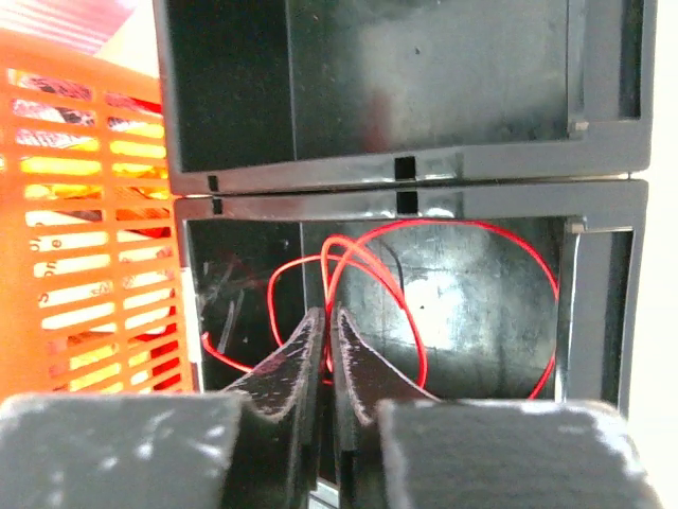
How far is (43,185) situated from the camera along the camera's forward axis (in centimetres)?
23.2

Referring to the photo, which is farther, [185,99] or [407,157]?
[185,99]

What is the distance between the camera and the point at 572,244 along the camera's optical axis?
12.3cm

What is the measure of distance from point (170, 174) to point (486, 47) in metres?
0.148

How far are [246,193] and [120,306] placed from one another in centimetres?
17.1

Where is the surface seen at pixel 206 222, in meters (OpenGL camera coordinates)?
(-0.062, 0.017, -0.194)

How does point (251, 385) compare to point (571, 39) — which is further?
point (571, 39)

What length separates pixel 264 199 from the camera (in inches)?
6.09

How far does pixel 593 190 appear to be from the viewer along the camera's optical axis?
0.117m

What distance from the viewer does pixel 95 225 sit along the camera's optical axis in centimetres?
25.9

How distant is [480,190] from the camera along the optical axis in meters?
0.111

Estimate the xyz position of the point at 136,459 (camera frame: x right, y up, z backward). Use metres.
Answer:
(-0.015, -0.015, -0.031)

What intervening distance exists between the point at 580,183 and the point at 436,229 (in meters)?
0.084

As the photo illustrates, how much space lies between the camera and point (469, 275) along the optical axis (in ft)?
0.626

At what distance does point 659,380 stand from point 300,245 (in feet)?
0.595

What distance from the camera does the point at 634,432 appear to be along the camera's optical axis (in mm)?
32

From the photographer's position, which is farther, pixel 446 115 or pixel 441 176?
pixel 446 115

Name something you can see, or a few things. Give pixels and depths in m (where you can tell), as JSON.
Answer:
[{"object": "red cable", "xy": [480, 224]}, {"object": "black tray", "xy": [456, 199], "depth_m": 0.113}]
